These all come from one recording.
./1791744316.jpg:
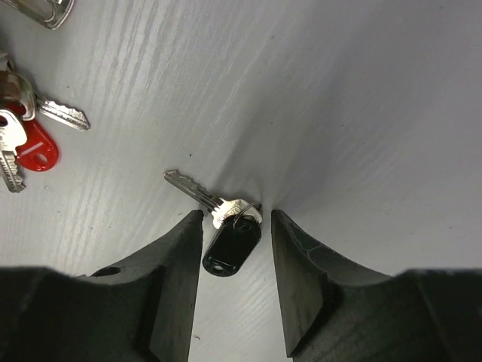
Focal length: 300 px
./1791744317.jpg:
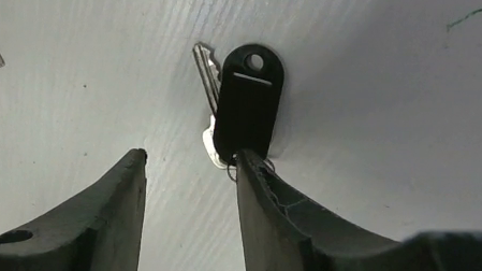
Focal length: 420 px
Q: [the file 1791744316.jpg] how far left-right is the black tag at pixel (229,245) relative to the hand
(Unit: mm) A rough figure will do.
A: left: 4
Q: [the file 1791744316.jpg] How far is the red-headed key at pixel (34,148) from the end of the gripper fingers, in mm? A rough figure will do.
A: 100
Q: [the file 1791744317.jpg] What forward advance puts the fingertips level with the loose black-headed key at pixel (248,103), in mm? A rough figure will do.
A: 14
